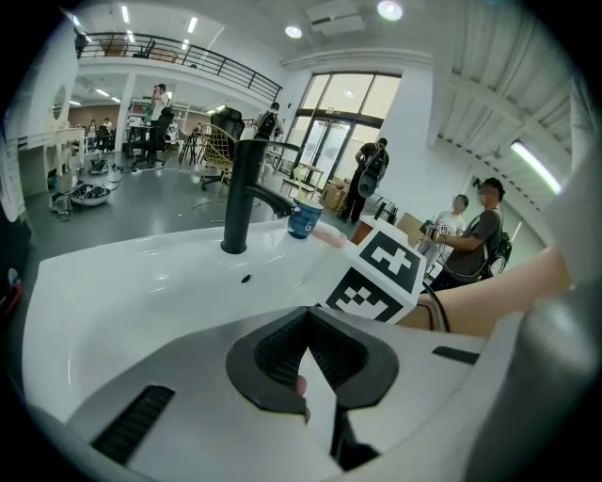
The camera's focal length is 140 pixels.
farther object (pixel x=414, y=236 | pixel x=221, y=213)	Pixel x=414, y=236.
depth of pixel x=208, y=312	0.17 m.
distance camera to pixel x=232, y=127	1.48 m.
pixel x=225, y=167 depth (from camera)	1.16 m.
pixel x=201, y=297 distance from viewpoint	0.16 m.
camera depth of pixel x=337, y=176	3.56 m.
